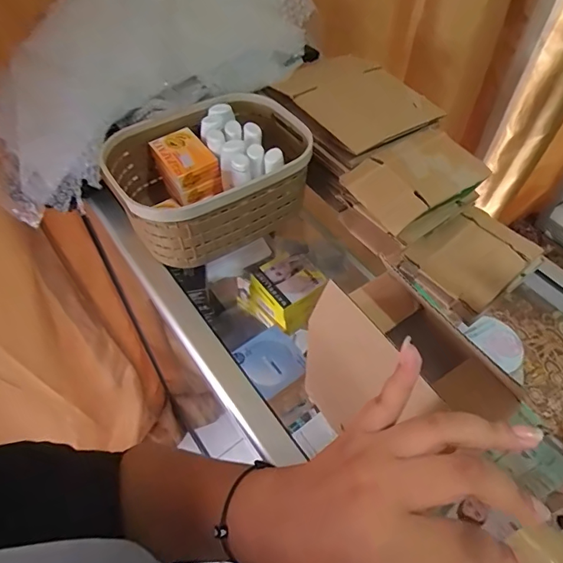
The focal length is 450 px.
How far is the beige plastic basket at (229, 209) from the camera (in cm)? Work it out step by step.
Edges: (126, 215), (309, 128)
True size ≈ 23.3 cm
Size in the image = sqrt((309 - 126)^2 + (215 - 128)^2) = 203 px
Depth = focal length * true size / size in the image = 450 * 23.3 / 203 = 51.7 cm
